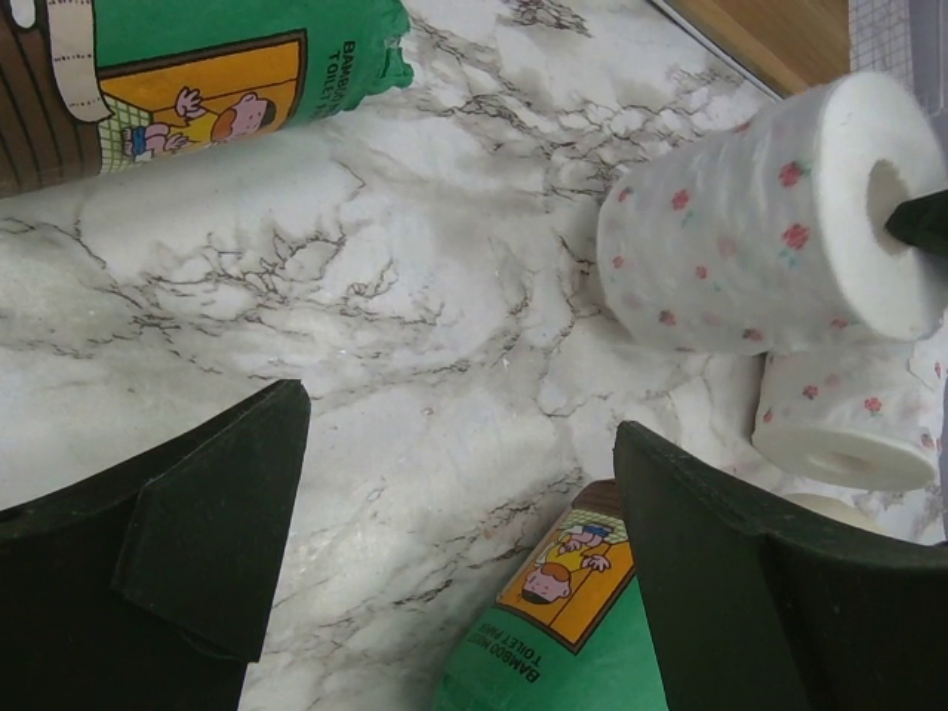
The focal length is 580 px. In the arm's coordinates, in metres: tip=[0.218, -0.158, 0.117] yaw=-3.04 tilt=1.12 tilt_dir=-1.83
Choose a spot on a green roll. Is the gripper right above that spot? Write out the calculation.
Green roll: at (116, 85)
Spot straight below the gripper: (309, 436)
Error right in the image ≈ -0.077 m
Error up in the image ≈ 0.081 m
Image right, in the arm's axes = (cos(yaw), sin(yaw)) = (cos(-3.04), sin(-3.04)) = (-0.995, -0.101)
Image up, in the arm's axes = (-sin(yaw), cos(yaw)) = (0.101, -0.995)
Move = error right * image right + error up * image up = -0.077 * (-0.995, -0.101) + 0.081 * (0.101, -0.995) = (0.085, -0.073) m
New position = tip + move = (0.218, -0.158) + (0.085, -0.073) = (0.303, -0.231) m
Distance to move = sqrt(0.085^2 + (-0.073)^2) = 0.112 m
Lined up (within 0.02 m)? 0.112 >= 0.02, so no
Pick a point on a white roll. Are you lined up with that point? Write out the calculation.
White roll: at (745, 243)
Spot straight below the gripper: (309, 436)
Error right in the image ≈ 0.130 m
Error up in the image ≈ 0.073 m
Image right, in the arm's axes = (cos(yaw), sin(yaw)) = (cos(-3.04), sin(-3.04)) = (-0.995, -0.101)
Image up, in the arm's axes = (-sin(yaw), cos(yaw)) = (0.101, -0.995)
Move = error right * image right + error up * image up = 0.130 * (-0.995, -0.101) + 0.073 * (0.101, -0.995) = (-0.122, -0.086) m
New position = tip + move = (0.218, -0.158) + (-0.122, -0.086) = (0.096, -0.244) m
Distance to move = sqrt((-0.122)^2 + (-0.086)^2) = 0.149 m
Lined up (within 0.02 m)? 0.149 >= 0.02, so no
